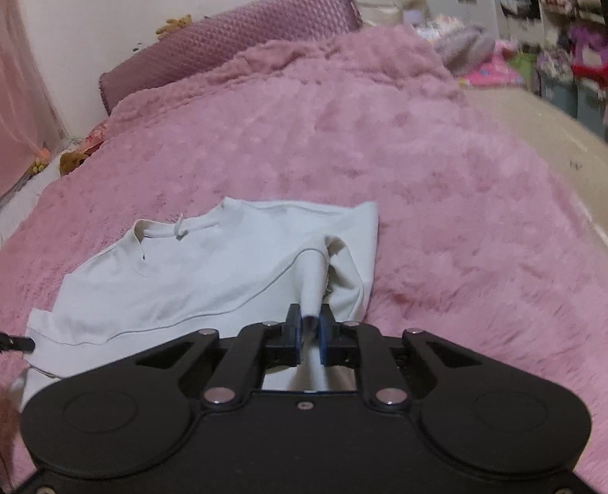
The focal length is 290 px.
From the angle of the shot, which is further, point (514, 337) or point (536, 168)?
point (536, 168)

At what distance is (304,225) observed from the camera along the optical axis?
28.7cm

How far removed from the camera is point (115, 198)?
596 mm

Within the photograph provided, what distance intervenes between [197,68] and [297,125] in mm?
1517

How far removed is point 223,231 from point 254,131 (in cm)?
35.9

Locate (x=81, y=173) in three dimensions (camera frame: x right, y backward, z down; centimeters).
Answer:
(-100.2, -101.5, -33.0)

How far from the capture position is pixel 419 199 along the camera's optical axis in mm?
295

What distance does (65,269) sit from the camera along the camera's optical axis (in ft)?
1.410

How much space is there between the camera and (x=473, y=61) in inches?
27.91

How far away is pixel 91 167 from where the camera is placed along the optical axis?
1023 mm

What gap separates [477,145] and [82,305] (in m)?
0.581

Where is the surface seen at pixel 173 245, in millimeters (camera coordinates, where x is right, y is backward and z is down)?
(-165, -347, -1)

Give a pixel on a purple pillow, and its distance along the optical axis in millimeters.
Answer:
[226, 50], 1510 millimeters

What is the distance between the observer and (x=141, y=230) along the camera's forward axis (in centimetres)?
39.6

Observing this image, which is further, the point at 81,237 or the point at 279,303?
the point at 81,237

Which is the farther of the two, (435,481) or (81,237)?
(81,237)

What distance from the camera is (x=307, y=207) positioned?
0.321 metres

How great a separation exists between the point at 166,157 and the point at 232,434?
0.751 m
